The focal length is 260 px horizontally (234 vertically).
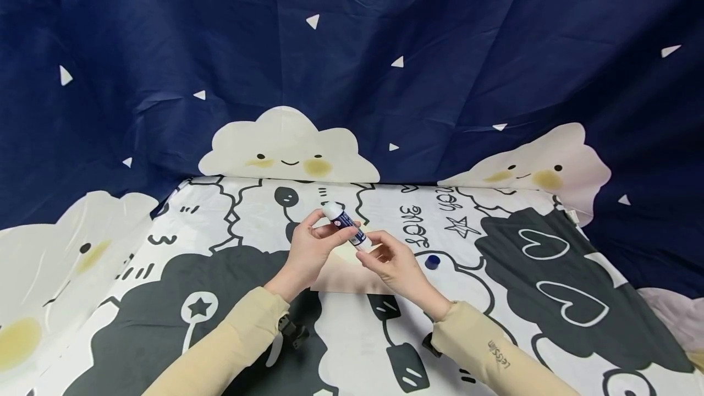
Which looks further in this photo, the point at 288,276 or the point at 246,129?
the point at 246,129

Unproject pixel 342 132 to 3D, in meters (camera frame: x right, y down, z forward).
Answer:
(-0.006, -0.162, 0.594)

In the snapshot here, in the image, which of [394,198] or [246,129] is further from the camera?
[394,198]

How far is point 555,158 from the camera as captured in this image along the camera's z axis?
0.676 metres

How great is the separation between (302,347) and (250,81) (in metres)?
0.540

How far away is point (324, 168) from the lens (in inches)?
27.54

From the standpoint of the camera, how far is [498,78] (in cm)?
49.5

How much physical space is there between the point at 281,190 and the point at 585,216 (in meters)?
0.756

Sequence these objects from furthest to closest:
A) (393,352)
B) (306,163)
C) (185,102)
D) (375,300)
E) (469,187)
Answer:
(469,187) > (306,163) > (185,102) > (375,300) > (393,352)

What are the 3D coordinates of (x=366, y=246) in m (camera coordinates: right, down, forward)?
(0.030, 0.079, 0.377)

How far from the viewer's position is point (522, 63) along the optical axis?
1.553 feet

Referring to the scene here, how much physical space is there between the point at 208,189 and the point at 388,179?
0.485 m

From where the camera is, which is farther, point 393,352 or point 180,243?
point 180,243

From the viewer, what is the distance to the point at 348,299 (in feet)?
1.603

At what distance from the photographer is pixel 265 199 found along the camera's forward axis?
0.685m

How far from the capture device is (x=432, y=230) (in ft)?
2.056

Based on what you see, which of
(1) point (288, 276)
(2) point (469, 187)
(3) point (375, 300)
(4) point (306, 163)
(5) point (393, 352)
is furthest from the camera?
(2) point (469, 187)

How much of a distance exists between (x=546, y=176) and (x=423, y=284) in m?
0.607

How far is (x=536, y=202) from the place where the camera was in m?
0.715

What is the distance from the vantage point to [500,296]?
20.02 inches

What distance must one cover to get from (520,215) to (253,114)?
705mm

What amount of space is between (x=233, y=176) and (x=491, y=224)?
2.321ft

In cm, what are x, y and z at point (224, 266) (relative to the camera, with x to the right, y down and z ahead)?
(-24.5, 15.6, 53.3)
